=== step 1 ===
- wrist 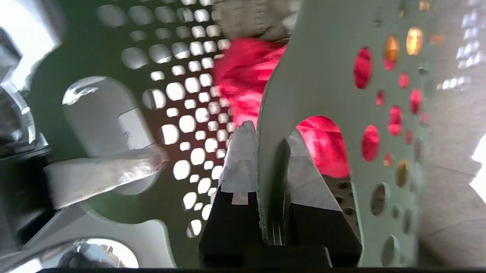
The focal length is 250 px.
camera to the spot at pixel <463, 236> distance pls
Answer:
The photo places the spot at pixel <463, 236> at a depth of 42.0 centimetres.
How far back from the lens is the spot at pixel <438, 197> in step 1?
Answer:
Along the camera's viewing axis, the spot at pixel <438, 197> in step 1 is 42.3 centimetres out.
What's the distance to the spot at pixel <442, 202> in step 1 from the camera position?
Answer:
The spot at pixel <442, 202> in step 1 lies at roughly 42.2 centimetres from the camera.
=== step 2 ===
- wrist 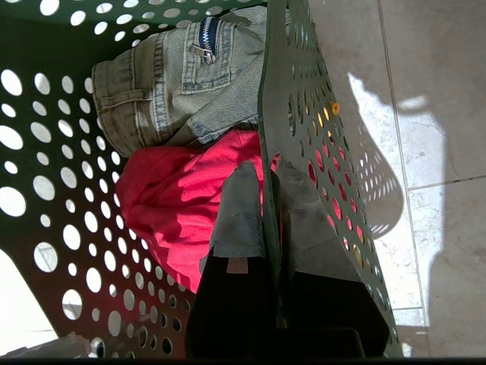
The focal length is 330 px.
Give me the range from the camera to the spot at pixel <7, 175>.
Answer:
The distance from the camera to the spot at pixel <7, 175> is 18.9 centimetres.
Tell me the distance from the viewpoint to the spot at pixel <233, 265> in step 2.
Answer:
In camera coordinates, the spot at pixel <233, 265> in step 2 has a depth of 8.4 centimetres.
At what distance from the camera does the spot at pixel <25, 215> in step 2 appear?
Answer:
Looking through the camera, the spot at pixel <25, 215> in step 2 is about 19.4 centimetres away.
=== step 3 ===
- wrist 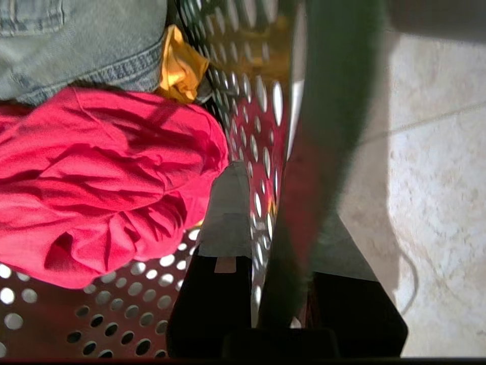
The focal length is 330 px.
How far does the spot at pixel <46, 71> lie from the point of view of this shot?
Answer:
The estimated depth of the spot at pixel <46, 71> from the camera is 23.0 centimetres.
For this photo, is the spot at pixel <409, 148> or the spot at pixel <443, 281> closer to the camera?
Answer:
Checking the spot at pixel <409, 148> against the spot at pixel <443, 281>, the one with less depth is the spot at pixel <409, 148>.
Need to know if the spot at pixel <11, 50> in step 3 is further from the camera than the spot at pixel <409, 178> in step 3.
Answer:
No
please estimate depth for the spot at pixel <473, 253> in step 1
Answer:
The spot at pixel <473, 253> in step 1 sits 41.9 centimetres from the camera.
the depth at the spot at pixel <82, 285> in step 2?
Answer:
Measured from the camera, the spot at pixel <82, 285> in step 2 is 21.5 centimetres away.
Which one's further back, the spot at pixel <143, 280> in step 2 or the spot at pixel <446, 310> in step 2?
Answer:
Checking the spot at pixel <143, 280> in step 2 against the spot at pixel <446, 310> in step 2, the farther from the camera turns out to be the spot at pixel <446, 310> in step 2.
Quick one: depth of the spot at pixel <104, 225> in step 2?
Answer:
From where the picture was taken, the spot at pixel <104, 225> in step 2 is about 24.9 centimetres away.
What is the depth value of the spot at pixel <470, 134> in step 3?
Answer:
The depth of the spot at pixel <470, 134> in step 3 is 45.0 centimetres.
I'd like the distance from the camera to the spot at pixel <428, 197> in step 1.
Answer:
From where the picture was taken, the spot at pixel <428, 197> in step 1 is about 43.5 centimetres away.
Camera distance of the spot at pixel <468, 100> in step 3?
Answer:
From the lens, the spot at pixel <468, 100> in step 3 is about 42.8 centimetres away.
